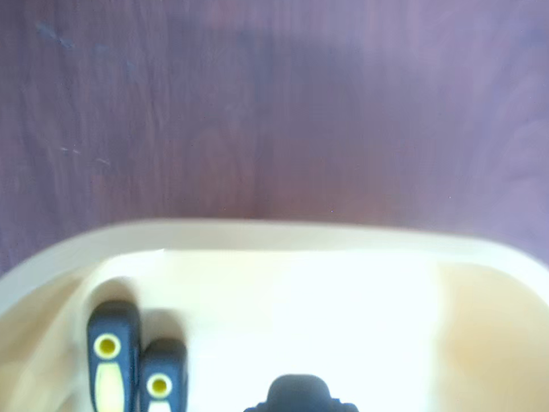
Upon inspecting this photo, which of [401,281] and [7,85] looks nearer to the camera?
[7,85]

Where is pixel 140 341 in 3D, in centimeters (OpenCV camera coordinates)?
(-4.9, 4.7, 14.7)

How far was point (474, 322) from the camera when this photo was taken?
0.140 m

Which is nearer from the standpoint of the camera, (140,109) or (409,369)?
(140,109)

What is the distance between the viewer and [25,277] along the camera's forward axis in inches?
3.22

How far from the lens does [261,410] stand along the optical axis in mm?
87

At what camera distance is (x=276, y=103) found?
0.464 feet

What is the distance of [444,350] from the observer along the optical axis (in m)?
0.156

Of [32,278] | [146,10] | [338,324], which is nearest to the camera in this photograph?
[32,278]

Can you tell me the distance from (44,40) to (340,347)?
0.150 metres

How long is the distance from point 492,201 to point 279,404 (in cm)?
12.5

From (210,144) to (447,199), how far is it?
98mm

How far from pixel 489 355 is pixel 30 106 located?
18.0 cm

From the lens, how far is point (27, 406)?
0.115m

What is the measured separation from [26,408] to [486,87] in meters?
0.187

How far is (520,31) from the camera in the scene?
0.474 feet

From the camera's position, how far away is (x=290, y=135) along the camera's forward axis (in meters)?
0.144

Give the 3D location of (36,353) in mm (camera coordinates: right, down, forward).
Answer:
(-69, 40, 118)

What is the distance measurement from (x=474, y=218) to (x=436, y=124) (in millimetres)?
41

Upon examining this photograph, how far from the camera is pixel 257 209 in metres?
0.147

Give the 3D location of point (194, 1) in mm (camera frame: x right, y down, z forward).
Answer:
(-27, -67, 134)

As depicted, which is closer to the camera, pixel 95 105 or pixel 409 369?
pixel 95 105

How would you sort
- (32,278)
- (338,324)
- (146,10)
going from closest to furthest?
(32,278), (146,10), (338,324)
